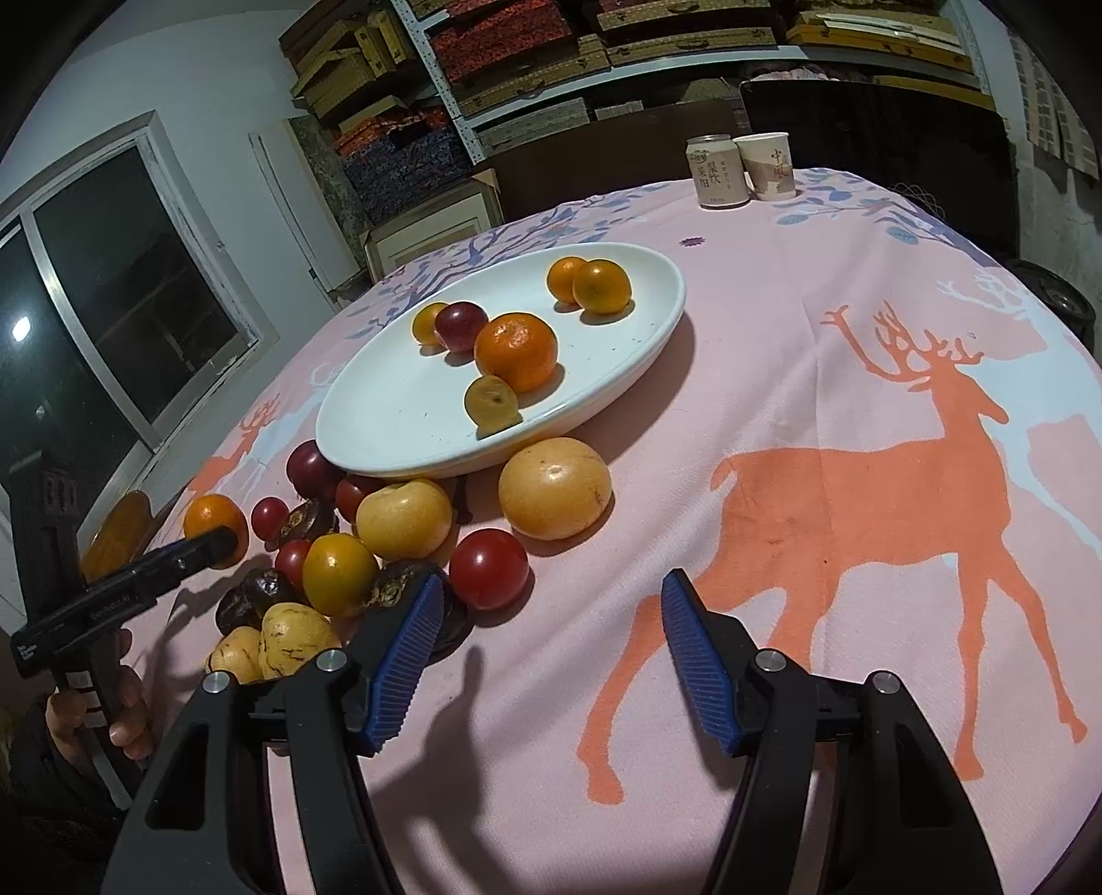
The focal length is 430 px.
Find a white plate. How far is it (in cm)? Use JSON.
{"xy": [392, 418], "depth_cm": 27.2}
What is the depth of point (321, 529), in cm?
20.9
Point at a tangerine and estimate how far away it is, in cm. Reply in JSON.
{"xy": [514, 346], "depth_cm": 21.0}
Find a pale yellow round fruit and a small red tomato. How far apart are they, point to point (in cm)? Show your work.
Pale yellow round fruit: at (556, 486), depth ~ 15.3 cm
Small red tomato: at (487, 573), depth ~ 14.0 cm
Difference across the image ~ 3.7 cm
Depth difference = 15.3 - 14.0 = 1.3 cm
Straight-line distance = sqrt(difference across the image**2 + depth difference**2) = sqrt(3.7**2 + 1.3**2) = 3.9 cm
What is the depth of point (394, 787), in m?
0.107
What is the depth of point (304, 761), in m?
0.046
